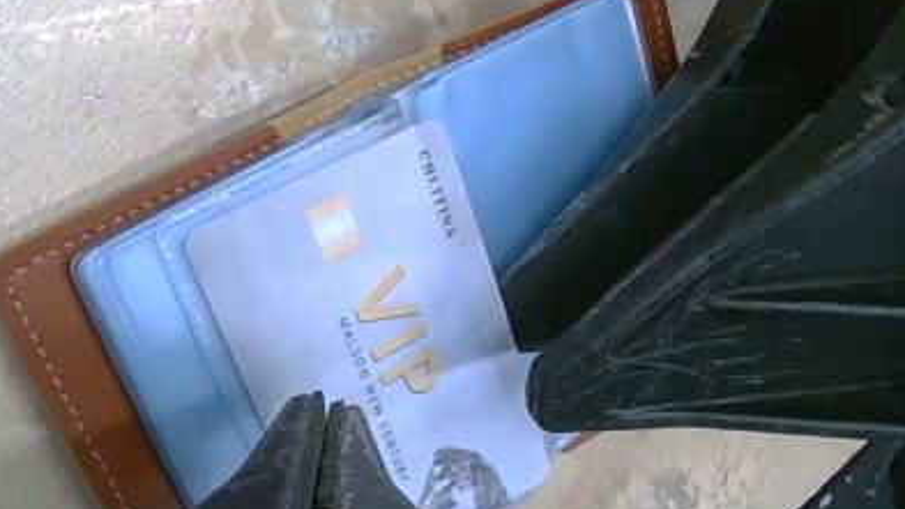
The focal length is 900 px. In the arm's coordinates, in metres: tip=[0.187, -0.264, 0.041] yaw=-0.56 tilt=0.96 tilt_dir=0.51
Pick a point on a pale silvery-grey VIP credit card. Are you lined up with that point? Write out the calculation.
Pale silvery-grey VIP credit card: at (351, 286)
Spot straight below the gripper: (241, 394)
Offset right in the picture ≈ 0.011 m
Offset up in the picture ≈ 0.021 m
Picture right, in the arm's axes = (cos(yaw), sin(yaw)) = (cos(-0.56), sin(-0.56)) = (0.847, -0.531)
Picture up, in the arm's axes = (-sin(yaw), cos(yaw)) = (0.531, 0.847)
Move = offset right × picture right + offset up × picture up = 0.011 × (0.847, -0.531) + 0.021 × (0.531, 0.847) = (0.020, 0.012) m
New position = tip + move = (0.187, -0.264) + (0.020, 0.012) = (0.207, -0.252) m
Length of the move = √(0.020² + 0.012²) = 0.023 m
Lined up (within 0.02 m)? 0.023 ≥ 0.02, so no
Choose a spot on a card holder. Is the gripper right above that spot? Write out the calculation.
Card holder: at (54, 332)
Spot straight below the gripper: (241, 394)
Offset right in the picture ≈ -0.037 m
Offset up in the picture ≈ 0.014 m
Picture right, in the arm's axes = (cos(yaw), sin(yaw)) = (cos(-0.56), sin(-0.56)) = (0.847, -0.531)
Picture up, in the arm's axes = (-sin(yaw), cos(yaw)) = (0.531, 0.847)
Move = offset right × picture right + offset up × picture up = -0.037 × (0.847, -0.531) + 0.014 × (0.531, 0.847) = (-0.024, 0.032) m
New position = tip + move = (0.187, -0.264) + (-0.024, 0.032) = (0.163, -0.232) m
Length of the move = √((-0.024)² + 0.032²) = 0.040 m
Lined up (within 0.02 m)? 0.040 ≥ 0.02, so no
